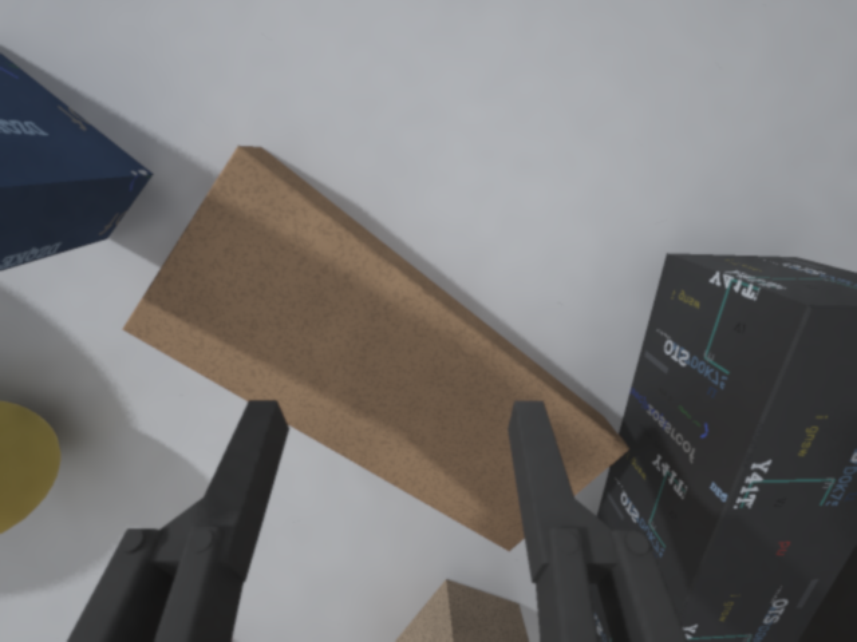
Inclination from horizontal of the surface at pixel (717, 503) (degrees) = 89°
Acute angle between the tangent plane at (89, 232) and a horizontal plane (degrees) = 90°
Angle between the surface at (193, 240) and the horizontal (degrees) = 0°
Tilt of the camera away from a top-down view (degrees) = 23°
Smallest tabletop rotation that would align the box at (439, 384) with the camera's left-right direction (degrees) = 40°
